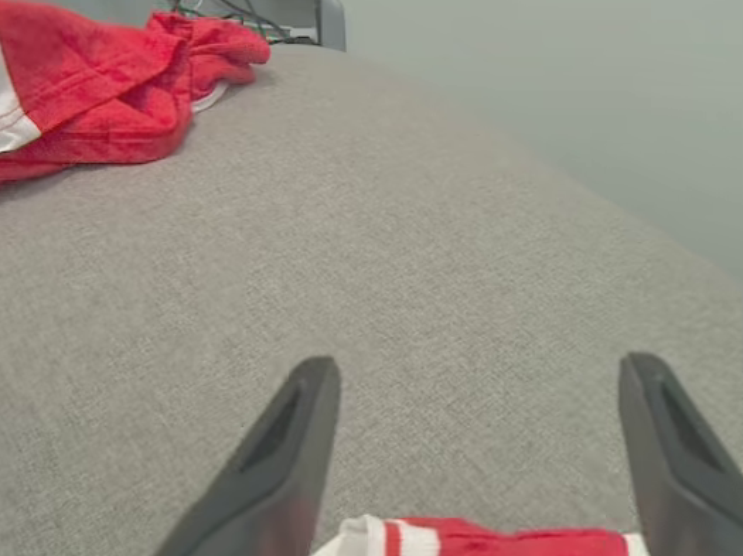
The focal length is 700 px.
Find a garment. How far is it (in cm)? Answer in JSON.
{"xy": [20, 89], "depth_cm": 33.6}
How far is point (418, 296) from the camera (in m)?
0.32
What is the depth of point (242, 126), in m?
0.43
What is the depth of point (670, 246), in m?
0.40
